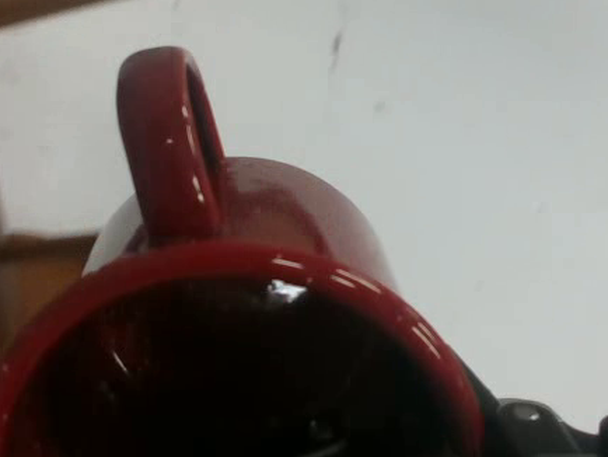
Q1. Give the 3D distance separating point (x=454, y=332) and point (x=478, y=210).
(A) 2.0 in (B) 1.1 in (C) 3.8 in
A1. (C) 3.8 in

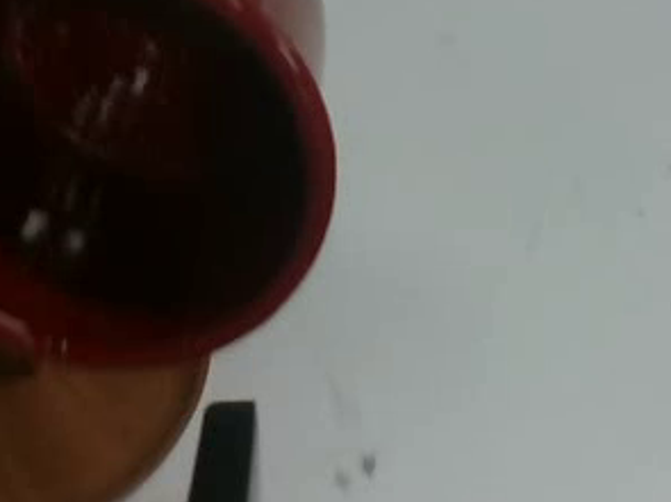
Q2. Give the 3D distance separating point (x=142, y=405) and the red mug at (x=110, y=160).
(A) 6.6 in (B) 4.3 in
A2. (A) 6.6 in

